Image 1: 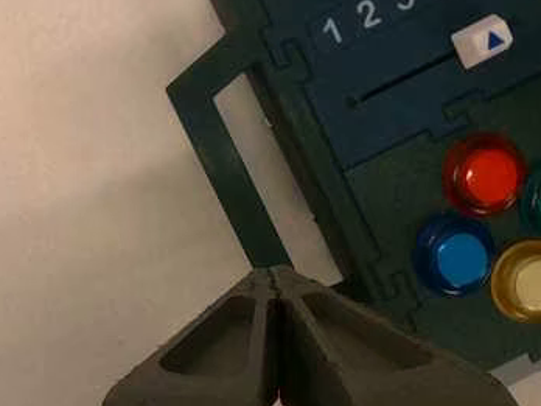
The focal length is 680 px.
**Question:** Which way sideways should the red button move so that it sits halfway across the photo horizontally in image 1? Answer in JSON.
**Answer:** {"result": "left"}

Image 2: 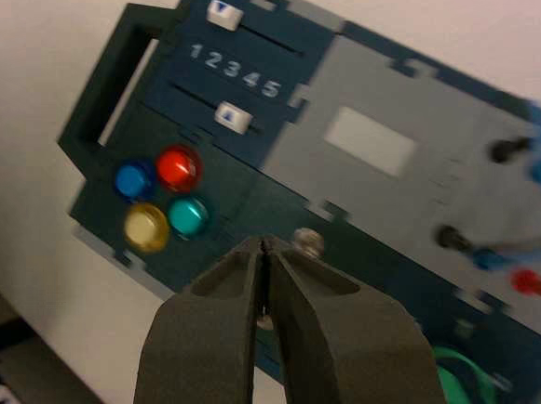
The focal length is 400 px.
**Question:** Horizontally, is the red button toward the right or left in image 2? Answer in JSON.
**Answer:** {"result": "left"}

